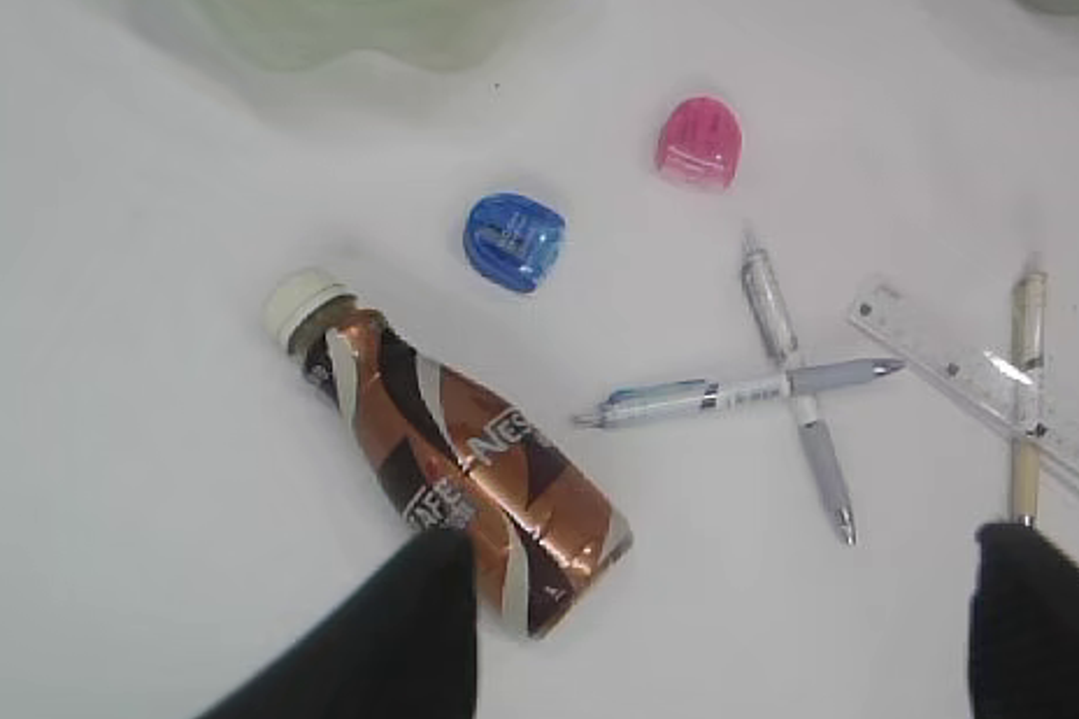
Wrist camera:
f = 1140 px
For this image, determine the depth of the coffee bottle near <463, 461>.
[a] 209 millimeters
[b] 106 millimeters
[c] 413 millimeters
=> c
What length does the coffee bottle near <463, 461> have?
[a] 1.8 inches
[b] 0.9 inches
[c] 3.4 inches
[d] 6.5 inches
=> d
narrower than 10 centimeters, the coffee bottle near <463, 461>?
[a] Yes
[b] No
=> a
